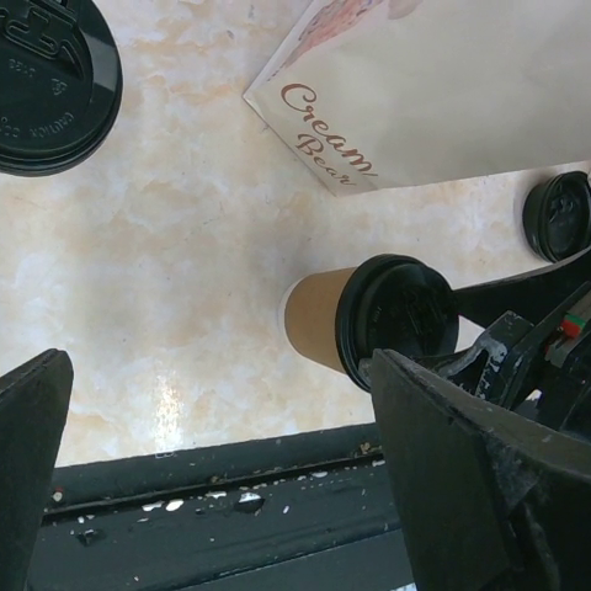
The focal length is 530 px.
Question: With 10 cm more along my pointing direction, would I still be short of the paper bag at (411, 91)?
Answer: Yes.

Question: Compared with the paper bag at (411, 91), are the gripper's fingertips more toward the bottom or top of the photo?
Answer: Bottom.

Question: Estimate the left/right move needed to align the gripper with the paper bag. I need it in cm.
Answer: Right by 10.3 cm.

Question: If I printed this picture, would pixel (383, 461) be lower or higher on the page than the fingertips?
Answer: Lower.

